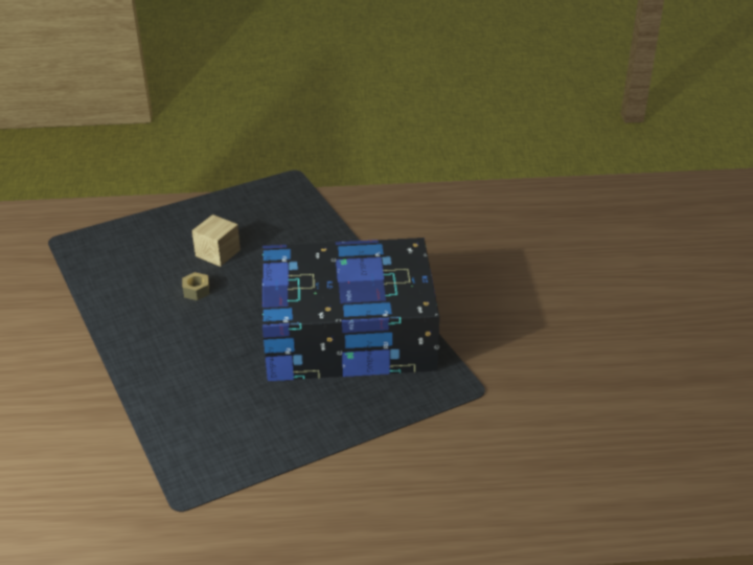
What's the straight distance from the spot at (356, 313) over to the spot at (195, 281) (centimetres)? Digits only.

21.7

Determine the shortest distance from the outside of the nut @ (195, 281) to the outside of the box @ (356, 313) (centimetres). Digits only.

6.0

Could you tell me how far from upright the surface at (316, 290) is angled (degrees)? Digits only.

90

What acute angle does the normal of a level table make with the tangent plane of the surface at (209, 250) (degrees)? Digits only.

0

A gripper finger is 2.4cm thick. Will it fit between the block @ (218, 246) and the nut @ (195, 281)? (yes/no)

Yes.

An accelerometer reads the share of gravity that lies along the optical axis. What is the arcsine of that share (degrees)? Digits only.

39

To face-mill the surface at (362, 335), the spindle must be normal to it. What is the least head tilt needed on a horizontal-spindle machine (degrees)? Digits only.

0

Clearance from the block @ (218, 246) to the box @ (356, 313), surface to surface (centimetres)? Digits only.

7.7

